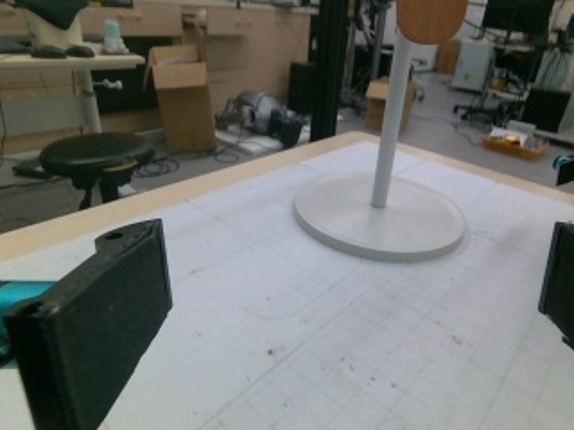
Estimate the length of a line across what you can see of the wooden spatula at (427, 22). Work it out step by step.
True size ≈ 6.1 cm
Edge pixels: (397, 22), (461, 22)
Apparent size = 461 - 397 = 64 px
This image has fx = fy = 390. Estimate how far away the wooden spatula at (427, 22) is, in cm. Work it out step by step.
Distance = focal length × true size / apparent size = 390 × 6.1 / 64 = 37.2 cm
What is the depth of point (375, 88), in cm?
296.6
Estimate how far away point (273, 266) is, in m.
0.38
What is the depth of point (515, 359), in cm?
29.6
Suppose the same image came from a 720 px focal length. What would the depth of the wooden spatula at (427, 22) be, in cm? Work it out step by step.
Distance = focal length × true size / apparent size = 720 × 6.1 / 64 = 68.6 cm
